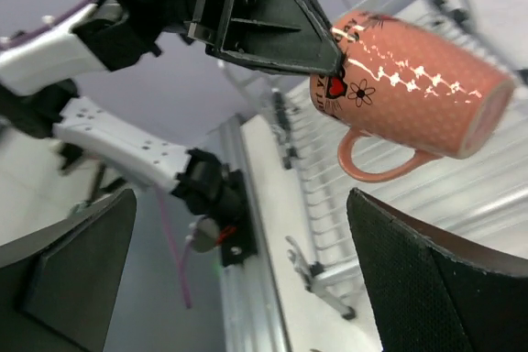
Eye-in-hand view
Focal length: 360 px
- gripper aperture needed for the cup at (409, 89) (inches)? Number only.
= 3.2
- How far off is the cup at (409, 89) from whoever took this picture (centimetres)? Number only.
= 17.4
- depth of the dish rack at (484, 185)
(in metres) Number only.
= 0.417
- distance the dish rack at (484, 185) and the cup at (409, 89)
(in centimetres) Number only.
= 32.5
